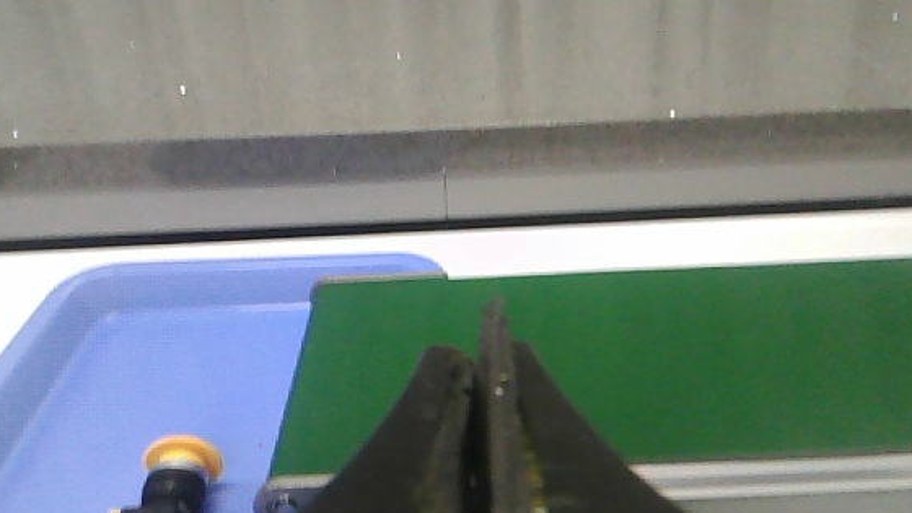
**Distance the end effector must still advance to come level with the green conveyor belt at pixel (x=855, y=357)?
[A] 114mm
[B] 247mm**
[B]

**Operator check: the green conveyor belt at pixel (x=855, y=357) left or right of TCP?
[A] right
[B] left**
[A]

